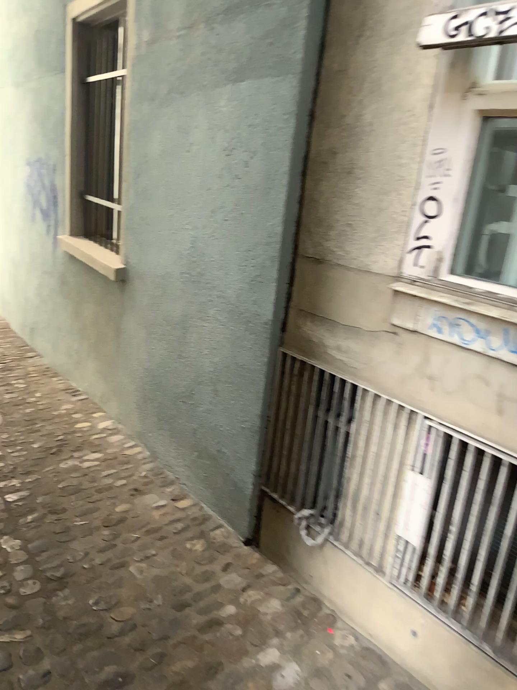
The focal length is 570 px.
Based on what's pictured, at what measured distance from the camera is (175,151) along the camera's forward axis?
286 cm

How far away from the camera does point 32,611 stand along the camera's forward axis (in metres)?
2.05

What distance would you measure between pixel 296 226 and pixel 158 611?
150 centimetres

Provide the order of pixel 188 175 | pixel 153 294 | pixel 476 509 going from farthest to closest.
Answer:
pixel 153 294
pixel 188 175
pixel 476 509

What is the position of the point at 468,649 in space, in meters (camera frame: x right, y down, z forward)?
(0.62, 0.92, 1.68)

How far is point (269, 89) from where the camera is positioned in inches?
82.9

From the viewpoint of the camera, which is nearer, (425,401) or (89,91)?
(425,401)

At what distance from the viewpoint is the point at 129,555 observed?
240 cm

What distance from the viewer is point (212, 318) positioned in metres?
2.61

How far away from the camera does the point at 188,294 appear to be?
9.19 feet

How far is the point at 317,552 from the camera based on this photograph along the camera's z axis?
215cm

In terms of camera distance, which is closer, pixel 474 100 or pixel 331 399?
pixel 474 100

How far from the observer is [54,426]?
12.0 feet

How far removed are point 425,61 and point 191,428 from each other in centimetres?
192

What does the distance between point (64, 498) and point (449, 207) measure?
2.22m

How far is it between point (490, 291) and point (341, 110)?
81 cm

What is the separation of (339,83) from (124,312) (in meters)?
2.09

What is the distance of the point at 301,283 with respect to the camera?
2.13 metres

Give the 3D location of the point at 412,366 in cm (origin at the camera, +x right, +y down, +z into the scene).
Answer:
(48, 9, 176)

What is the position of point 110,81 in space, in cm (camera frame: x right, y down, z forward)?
(-107, -186, 416)

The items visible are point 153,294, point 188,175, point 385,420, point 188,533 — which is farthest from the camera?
point 153,294

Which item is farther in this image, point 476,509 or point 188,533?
point 188,533

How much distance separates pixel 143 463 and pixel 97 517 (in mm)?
589
